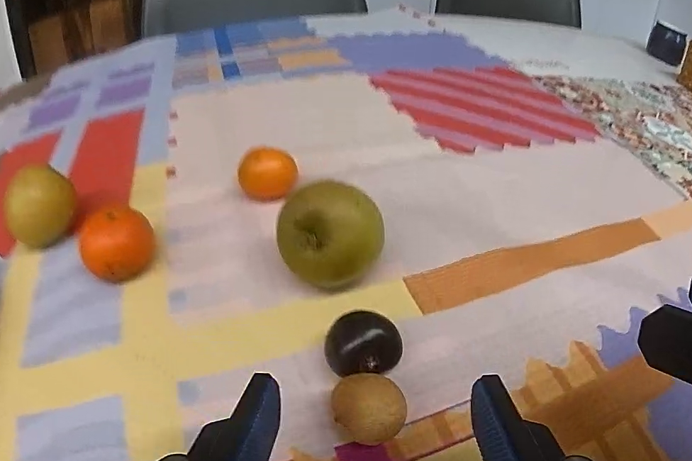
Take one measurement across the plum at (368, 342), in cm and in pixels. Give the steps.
Real size ≈ 3.0 cm
Edge pixels: (324, 346), (402, 339)
Apparent size = sqrt((402 - 324)^2 + (346 - 339)^2) = 78 px
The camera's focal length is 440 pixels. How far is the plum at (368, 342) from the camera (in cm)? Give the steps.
Depth = focal length * real size / apparent size = 440 * 3.0 / 78 = 16.9 cm
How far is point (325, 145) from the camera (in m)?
0.301
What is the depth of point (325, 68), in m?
0.417
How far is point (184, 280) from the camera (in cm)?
20.5
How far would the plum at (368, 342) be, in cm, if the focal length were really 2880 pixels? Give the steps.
Depth = focal length * real size / apparent size = 2880 * 3.0 / 78 = 110.8 cm
